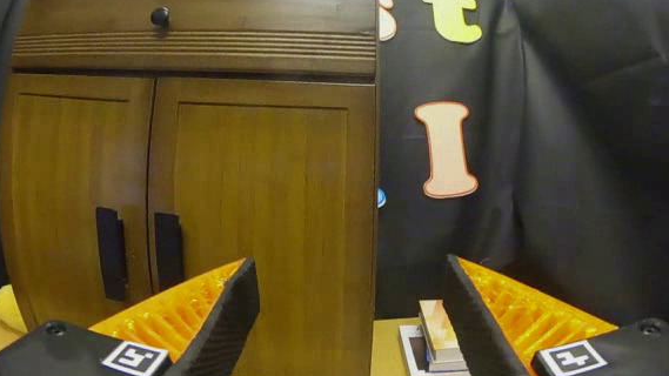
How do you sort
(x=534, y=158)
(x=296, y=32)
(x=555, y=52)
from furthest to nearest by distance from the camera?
(x=534, y=158)
(x=555, y=52)
(x=296, y=32)

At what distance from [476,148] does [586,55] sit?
1.552 feet

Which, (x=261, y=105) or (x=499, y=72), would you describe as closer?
(x=261, y=105)

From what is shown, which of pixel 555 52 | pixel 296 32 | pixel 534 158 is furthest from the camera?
pixel 534 158

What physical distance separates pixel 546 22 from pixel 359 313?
3.576 ft

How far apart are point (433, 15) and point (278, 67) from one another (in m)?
0.95

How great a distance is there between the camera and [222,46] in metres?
0.41

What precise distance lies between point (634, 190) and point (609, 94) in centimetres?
27.6

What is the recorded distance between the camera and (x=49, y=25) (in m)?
0.39

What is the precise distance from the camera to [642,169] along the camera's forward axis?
0.64 meters

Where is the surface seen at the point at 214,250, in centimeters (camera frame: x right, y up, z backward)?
(-14.2, -9.0, -43.3)

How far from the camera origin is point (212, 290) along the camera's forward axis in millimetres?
133

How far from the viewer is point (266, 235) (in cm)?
43.6

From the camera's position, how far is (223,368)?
108 millimetres

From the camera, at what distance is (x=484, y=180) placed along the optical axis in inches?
44.96

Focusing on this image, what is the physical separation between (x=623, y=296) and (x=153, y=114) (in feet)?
3.33

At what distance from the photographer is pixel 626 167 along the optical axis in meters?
0.69

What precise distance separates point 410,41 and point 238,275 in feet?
3.75

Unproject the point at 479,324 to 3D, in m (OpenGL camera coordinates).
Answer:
(0.046, -0.054, -0.112)

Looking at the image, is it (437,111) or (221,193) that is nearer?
(221,193)

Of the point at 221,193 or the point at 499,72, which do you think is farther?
the point at 499,72

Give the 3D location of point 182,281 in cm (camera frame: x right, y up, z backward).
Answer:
(-17.9, -13.6, -41.9)

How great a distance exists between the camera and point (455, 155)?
3.606ft
